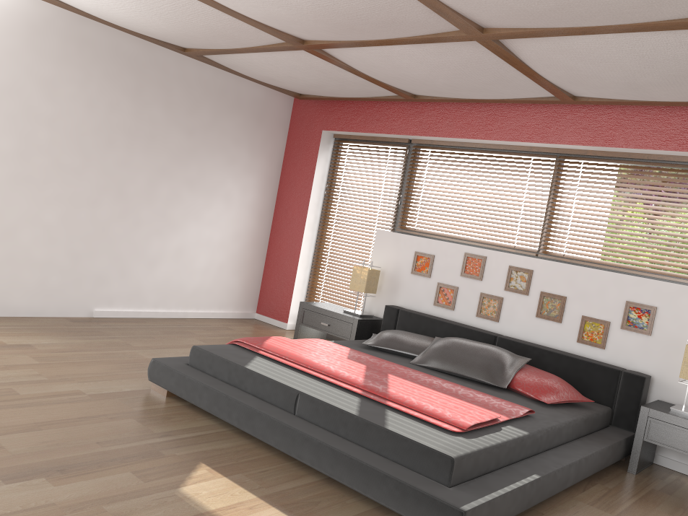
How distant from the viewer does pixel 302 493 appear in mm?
2801

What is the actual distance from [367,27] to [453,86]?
1180mm

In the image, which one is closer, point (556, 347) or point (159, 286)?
point (556, 347)

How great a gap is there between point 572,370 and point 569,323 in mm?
384

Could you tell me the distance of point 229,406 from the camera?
336cm

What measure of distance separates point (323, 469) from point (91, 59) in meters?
3.92

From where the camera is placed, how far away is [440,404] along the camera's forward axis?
10.9ft

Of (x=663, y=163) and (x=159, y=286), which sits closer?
(x=663, y=163)

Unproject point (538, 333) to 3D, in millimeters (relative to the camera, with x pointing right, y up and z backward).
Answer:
(1471, -574, -4863)

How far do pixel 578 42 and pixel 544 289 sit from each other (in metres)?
2.03

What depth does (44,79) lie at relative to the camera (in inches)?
193

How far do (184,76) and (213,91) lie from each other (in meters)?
0.34

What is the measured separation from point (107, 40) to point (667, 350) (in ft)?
15.9

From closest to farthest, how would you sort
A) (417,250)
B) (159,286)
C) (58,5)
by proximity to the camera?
(58,5), (417,250), (159,286)

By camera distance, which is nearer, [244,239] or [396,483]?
[396,483]

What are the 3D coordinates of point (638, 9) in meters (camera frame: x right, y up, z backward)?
(1.29, 1.09, -2.82)

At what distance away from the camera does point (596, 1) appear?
2760mm

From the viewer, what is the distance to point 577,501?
3311mm

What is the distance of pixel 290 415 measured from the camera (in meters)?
3.25

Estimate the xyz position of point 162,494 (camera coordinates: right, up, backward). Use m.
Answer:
(-0.72, -0.94, -2.55)

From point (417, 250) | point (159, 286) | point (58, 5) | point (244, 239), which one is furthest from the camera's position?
point (244, 239)

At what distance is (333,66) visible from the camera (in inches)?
193

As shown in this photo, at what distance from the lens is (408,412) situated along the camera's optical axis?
3.19 m
